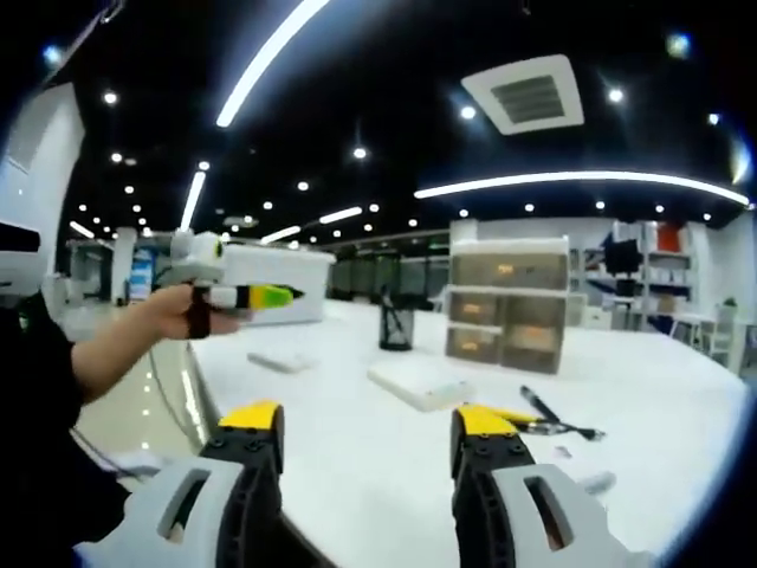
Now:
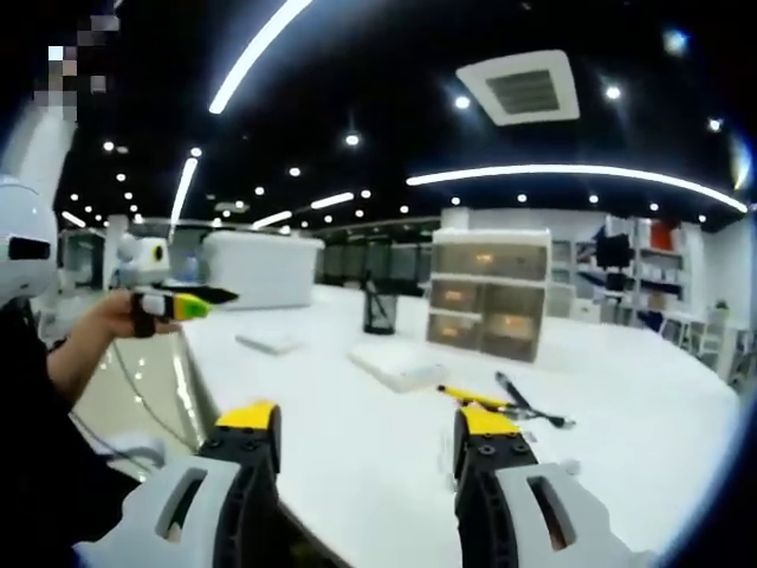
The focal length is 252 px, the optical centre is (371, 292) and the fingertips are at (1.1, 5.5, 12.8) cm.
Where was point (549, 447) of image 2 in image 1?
[582, 461]
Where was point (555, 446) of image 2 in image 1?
[588, 459]
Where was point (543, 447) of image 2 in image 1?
[577, 462]
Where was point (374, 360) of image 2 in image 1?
[393, 377]
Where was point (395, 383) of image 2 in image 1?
[419, 402]
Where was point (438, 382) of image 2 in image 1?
[463, 400]
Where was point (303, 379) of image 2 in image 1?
[320, 399]
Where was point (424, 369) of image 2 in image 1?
[448, 387]
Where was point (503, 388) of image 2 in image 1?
[530, 403]
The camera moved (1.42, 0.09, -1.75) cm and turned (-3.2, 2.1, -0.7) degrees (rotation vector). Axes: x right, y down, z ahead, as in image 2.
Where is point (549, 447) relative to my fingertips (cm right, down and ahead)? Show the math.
Same point in image 1: (582, 461)
Lens distortion: too large to triangulate
Depth by eye ≈ 14.1 cm
Right of the camera ≈ 15.0 cm
Down from the camera ≈ 13.1 cm
From the fingertips = (right, down, depth) − fingertips = (15.0, 13.1, 14.1) − (1.1, 5.5, 12.8) = (13.9, 7.6, 1.3) cm
Between the fingers? no
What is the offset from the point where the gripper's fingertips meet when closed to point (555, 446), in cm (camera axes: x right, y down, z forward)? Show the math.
Same point in image 1: (588, 459)
Lens distortion: too large to triangulate
Depth by eye ≈ 14.0 cm
Right of the camera ≈ 15.7 cm
Down from the camera ≈ 13.2 cm
From the fingertips = (right, down, depth) − fingertips = (15.7, 13.2, 14.0) − (1.1, 5.5, 12.8) = (14.6, 7.7, 1.2) cm
Between the fingers? no
